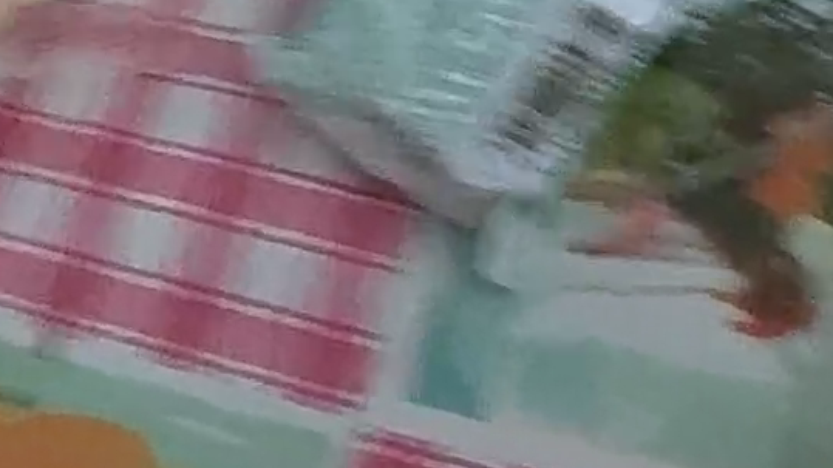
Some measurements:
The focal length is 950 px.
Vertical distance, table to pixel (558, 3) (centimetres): 2.6
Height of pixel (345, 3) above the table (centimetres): 2.5
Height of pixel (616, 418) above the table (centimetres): 0.0
